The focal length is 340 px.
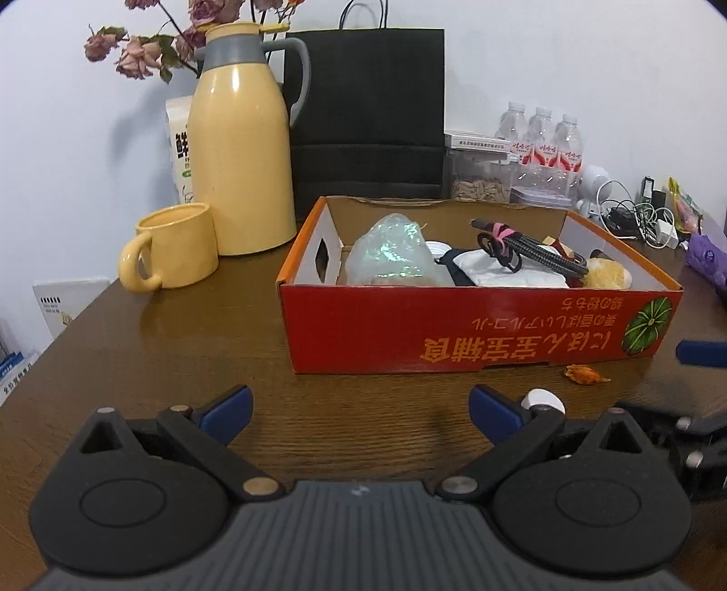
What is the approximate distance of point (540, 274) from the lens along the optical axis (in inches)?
9.36

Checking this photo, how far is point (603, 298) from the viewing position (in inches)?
7.59

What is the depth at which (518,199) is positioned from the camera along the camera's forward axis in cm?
52.8

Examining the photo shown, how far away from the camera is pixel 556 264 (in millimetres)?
231

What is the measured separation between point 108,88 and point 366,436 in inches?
33.90

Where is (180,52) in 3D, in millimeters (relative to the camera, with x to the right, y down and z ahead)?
(-295, -410, 380)

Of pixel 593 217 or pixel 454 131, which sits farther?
pixel 593 217

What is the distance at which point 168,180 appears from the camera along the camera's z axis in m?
0.610

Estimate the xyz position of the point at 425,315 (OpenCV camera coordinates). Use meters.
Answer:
(0.038, 0.007, 0.200)

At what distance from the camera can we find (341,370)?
228mm

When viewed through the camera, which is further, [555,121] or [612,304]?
[555,121]

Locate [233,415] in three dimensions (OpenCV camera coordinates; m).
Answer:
(-0.050, 0.043, 0.120)

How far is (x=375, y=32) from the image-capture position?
402 millimetres

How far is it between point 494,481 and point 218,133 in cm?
41.9

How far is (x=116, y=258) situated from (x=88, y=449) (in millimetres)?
860

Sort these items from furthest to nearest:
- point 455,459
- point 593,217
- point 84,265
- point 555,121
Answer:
1. point 84,265
2. point 593,217
3. point 555,121
4. point 455,459

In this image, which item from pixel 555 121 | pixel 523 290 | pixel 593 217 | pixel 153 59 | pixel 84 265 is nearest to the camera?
pixel 523 290

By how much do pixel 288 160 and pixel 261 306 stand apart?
8.83 inches

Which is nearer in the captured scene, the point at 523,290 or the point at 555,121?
the point at 523,290

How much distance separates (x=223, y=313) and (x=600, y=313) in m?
0.319

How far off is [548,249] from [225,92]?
0.389 metres

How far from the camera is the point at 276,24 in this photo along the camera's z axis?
31.5cm

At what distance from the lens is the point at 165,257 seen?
1.069 ft
